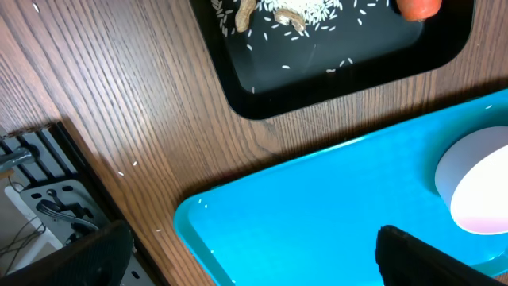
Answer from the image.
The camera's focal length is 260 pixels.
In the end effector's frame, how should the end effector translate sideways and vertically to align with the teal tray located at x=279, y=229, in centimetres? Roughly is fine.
Right by 3cm, down by 17cm.
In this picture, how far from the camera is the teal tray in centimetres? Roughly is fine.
33cm.
